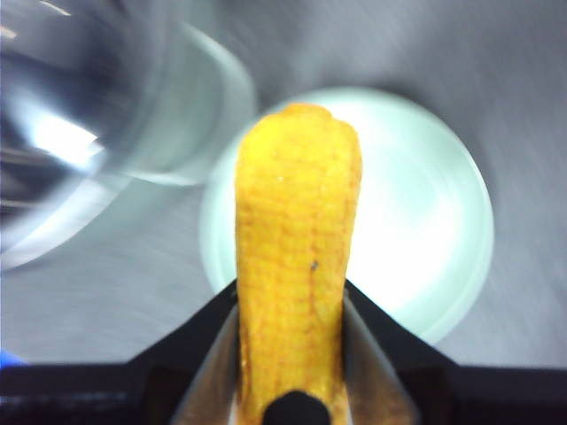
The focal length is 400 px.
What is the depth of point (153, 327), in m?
0.316
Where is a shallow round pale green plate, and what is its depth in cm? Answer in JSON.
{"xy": [423, 235], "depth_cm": 30.0}
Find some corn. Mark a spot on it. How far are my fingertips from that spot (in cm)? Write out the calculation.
Where the fingertips would meet: at (290, 288), depth ≈ 13.4 cm
Corn: at (298, 166), depth ≈ 10.1 cm
Ahead = object depth − fingertip depth = 10.1 − 13.4 = -3.3 cm
Right of the fingertips ≈ 0.2 cm
Down from the fingertips ≈ -3.7 cm
Straight-line distance = √(ahead² + right² + down²) = √((-3.3)² + 0.2² + (-3.7)²) = 5.0 cm
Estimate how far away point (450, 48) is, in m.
0.280
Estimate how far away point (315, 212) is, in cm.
9.9
